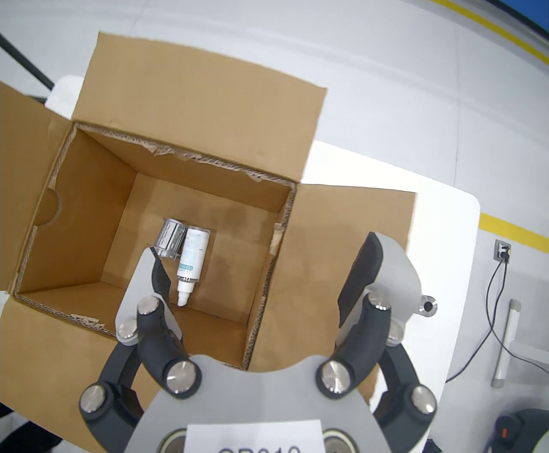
Estimate the distance between the camera and the surface at <238, 91>.
Options: 0.243 m | 0.524 m | 0.112 m
0.243 m
Which one is more in the foreground, the surface at <88, 312> or the surface at <195, 324>?
Options: the surface at <195, 324> | the surface at <88, 312>
the surface at <88, 312>
need distance the surface at <451, 382> to the surface at <238, 91>
Options: 1.623 m | 2.699 m
1.623 m
For this image, determine the depth of the surface at <209, 275>.
Options: 0.092 m | 0.186 m | 0.766 m | 0.378 m
0.378 m
Tell me the distance from the viewpoint to the surface at <394, 20>.
Options: 0.320 m | 1.247 m | 0.632 m
1.247 m
Distance of the surface at <261, 137> relative to the surface at <88, 312>?
Options: 0.436 m | 0.221 m | 0.614 m | 0.310 m
0.310 m
Distance, the surface at <394, 20> to the surface at <195, 324>?
Options: 2.017 m | 1.194 m
2.017 m
Which of the surface at <451, 382> or the surface at <261, 137> is the shorter distance from the camera?
Options: the surface at <261, 137> | the surface at <451, 382>
the surface at <261, 137>
